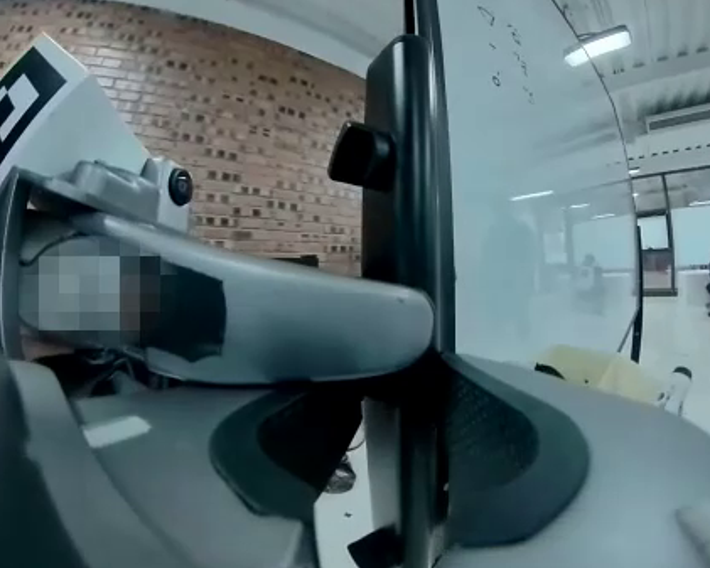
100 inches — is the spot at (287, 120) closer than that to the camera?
yes
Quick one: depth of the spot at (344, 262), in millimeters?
1454 millimeters
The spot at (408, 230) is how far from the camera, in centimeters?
8.9 centimeters
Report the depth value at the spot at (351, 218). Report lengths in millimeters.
1443 millimeters
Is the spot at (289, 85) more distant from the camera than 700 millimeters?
yes
